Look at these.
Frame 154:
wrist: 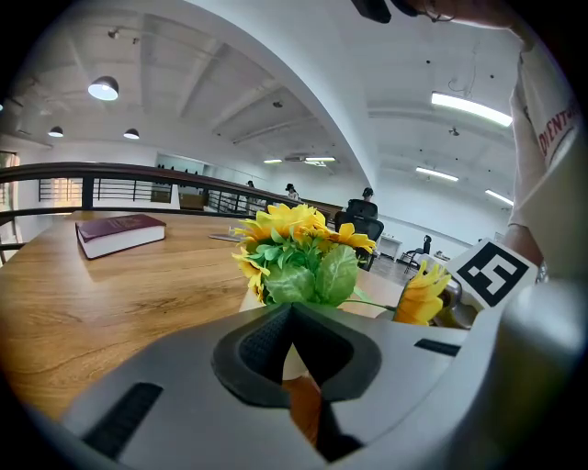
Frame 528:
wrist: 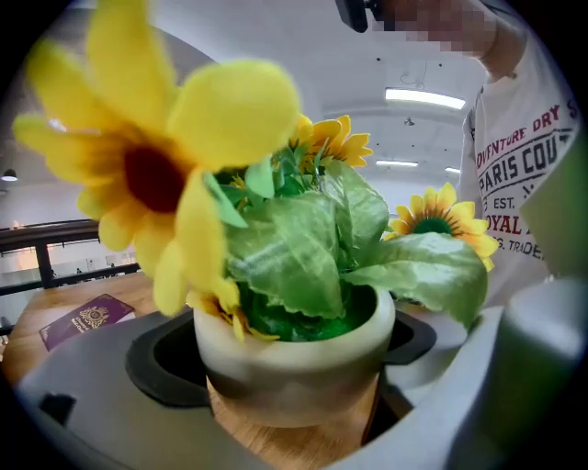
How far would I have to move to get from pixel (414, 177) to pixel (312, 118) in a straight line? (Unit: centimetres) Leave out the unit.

422

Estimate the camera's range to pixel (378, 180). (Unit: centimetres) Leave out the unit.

435

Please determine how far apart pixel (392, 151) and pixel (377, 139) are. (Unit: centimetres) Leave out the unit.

82

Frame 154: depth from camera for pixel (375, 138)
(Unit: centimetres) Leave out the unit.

280

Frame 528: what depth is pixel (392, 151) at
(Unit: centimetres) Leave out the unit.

324

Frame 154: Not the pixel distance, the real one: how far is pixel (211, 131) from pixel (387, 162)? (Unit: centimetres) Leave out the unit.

648

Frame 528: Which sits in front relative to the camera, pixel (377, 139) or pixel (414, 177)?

pixel (377, 139)

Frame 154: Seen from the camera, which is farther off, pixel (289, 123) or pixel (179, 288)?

pixel (289, 123)

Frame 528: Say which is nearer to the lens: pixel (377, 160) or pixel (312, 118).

pixel (312, 118)

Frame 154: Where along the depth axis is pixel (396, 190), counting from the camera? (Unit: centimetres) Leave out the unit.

405

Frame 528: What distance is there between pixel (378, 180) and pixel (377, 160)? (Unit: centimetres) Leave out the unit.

77

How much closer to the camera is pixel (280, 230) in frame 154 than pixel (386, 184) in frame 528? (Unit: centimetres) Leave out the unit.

409

